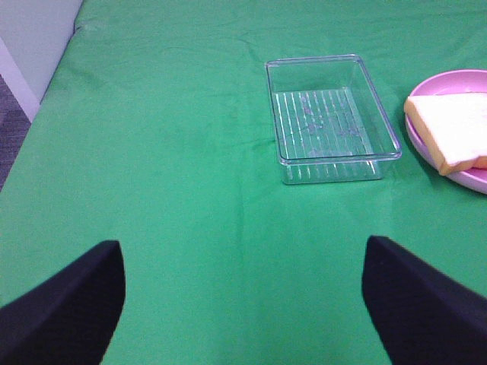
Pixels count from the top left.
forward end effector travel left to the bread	33.5 centimetres
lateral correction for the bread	25.2 centimetres to the right
